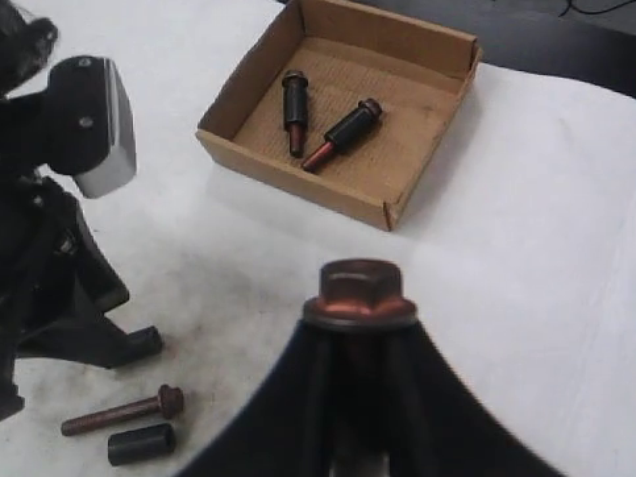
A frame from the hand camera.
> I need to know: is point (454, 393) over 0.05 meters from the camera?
yes
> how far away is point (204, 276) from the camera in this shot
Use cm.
Close to 45 centimeters.
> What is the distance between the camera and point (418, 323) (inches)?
It's 5 inches away.
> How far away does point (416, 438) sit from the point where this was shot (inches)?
Depth: 3 inches.
